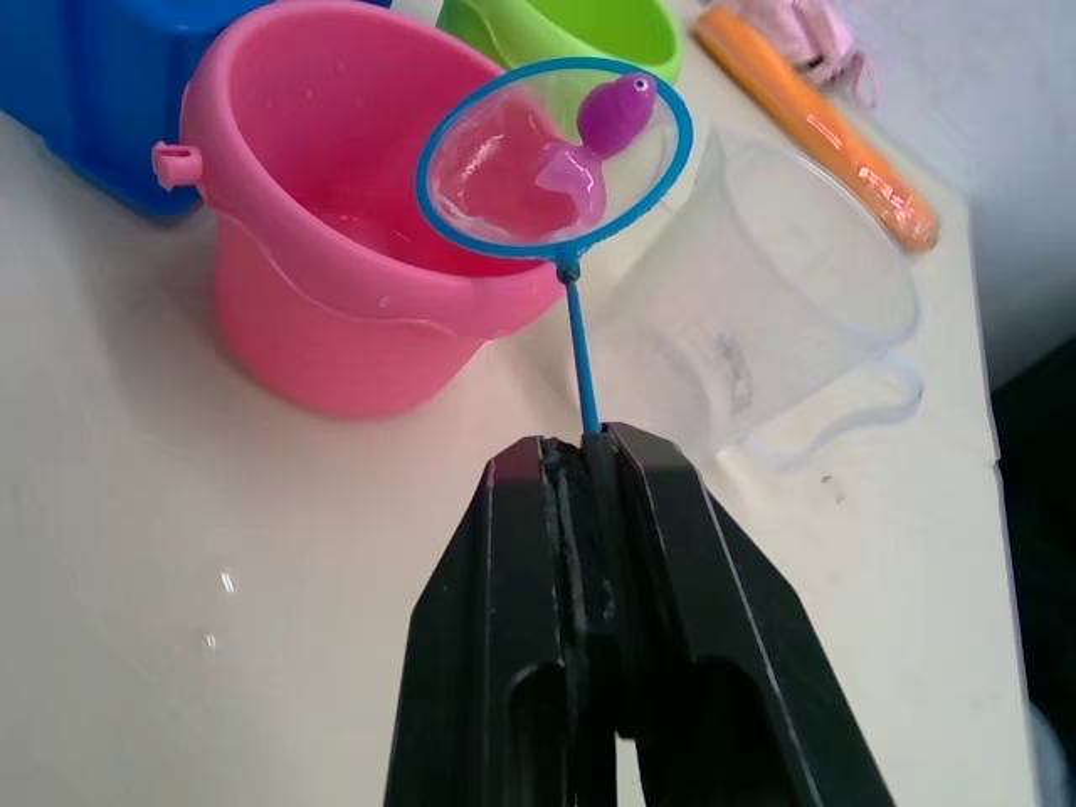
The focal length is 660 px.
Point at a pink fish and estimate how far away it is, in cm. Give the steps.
Position in the image: (617, 111)
Edge pixels: (568, 194), (626, 74)
Size in the image = √((626 − 568)² + (194 − 74)²) = 133 px
Real size ≈ 3.4 cm
Distance = focal length × real size ÷ size in the image = 660 × 3.4 ÷ 133 = 16.9 cm
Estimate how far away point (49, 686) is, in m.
0.150
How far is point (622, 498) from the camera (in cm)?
7.2
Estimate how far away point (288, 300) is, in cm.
17.8
